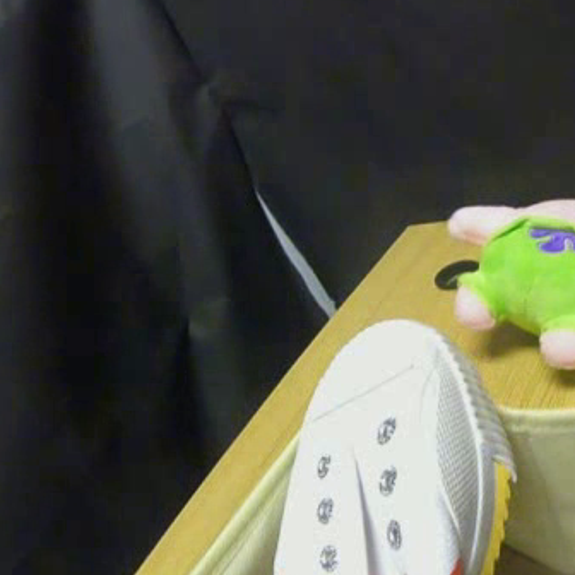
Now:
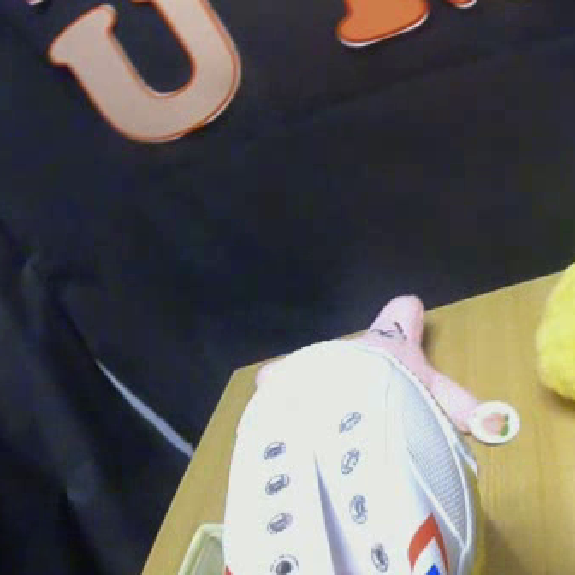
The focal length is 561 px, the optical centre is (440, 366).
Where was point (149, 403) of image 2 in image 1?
[302, 248]
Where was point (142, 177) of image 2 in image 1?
[349, 17]
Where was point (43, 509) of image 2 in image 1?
[156, 345]
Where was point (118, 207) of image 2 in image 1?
[320, 43]
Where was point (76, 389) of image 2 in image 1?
[228, 226]
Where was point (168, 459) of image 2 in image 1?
[304, 313]
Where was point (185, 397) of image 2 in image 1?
[342, 249]
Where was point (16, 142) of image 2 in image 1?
out of view
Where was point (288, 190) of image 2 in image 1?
[518, 49]
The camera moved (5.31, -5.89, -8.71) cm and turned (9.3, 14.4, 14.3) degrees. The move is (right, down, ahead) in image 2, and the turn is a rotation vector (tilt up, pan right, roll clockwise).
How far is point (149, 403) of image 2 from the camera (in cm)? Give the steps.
Same point in image 1: (302, 248)
Lens distortion: too large to triangulate
Depth: about 100.6 cm
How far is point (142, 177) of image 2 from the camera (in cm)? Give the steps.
Same point in image 1: (349, 17)
Lens distortion: too large to triangulate
Depth: about 72.3 cm
